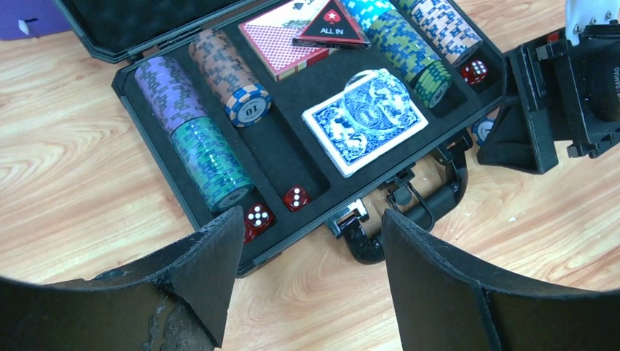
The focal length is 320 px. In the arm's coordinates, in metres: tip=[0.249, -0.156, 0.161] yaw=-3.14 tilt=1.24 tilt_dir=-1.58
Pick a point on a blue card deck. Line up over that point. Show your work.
Blue card deck: pixel (368, 117)
Spot straight below the gripper: (303, 253)
Error right in the picture ≈ 0.050 m
Error up in the picture ≈ 0.104 m
Picture right, in the arm's axes = (cos(yaw), sin(yaw)) = (cos(-3.14), sin(-3.14)) = (-1.000, -0.002)
Picture up, in the arm's axes = (-sin(yaw), cos(yaw)) = (0.002, -1.000)
Move = error right × picture right + error up × picture up = 0.050 × (-1.000, -0.002) + 0.104 × (0.002, -1.000) = (-0.050, -0.104) m
Target = tip + move = (0.249, -0.156) + (-0.050, -0.104) = (0.199, -0.260) m
Length of the move = √((-0.050)² + (-0.104)²) = 0.115 m
Lined up before the move (within 0.02 m)? 0.115 ≥ 0.02, so no
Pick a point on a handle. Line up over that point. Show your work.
Handle: pixel (433, 208)
Spot straight below the gripper: (303, 253)
Error right in the picture ≈ 0.118 m
Error up in the picture ≈ 0.040 m
Picture right, in the arm's axes = (cos(yaw), sin(yaw)) = (cos(-3.14), sin(-3.14)) = (-1.000, -0.002)
Picture up, in the arm's axes = (-sin(yaw), cos(yaw)) = (0.002, -1.000)
Move = error right × picture right + error up × picture up = 0.118 × (-1.000, -0.002) + 0.040 × (0.002, -1.000) = (-0.118, -0.040) m
Target = tip + move = (0.249, -0.156) + (-0.118, -0.040) = (0.131, -0.196) m
Length of the move = √((-0.118)² + (-0.040)²) = 0.125 m
Lined up before the move (within 0.02 m)? 0.125 ≥ 0.02, so no
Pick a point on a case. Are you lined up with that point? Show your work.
Case: pixel (123, 29)
Spot straight below the gripper: (303, 253)
Error right in the picture ≈ -0.167 m
Error up in the picture ≈ 0.182 m
Picture right, in the arm's axes = (cos(yaw), sin(yaw)) = (cos(-3.14), sin(-3.14)) = (-1.000, -0.002)
Picture up, in the arm's axes = (-sin(yaw), cos(yaw)) = (0.002, -1.000)
Move = error right × picture right + error up × picture up = -0.167 × (-1.000, -0.002) + 0.182 × (0.002, -1.000) = (0.167, -0.182) m
Target = tip + move = (0.249, -0.156) + (0.167, -0.182) = (0.416, -0.338) m
Length of the move = √(0.167² + (-0.182)²) = 0.247 m
Lined up (within 0.02 m)? 0.247 ≥ 0.02, so no
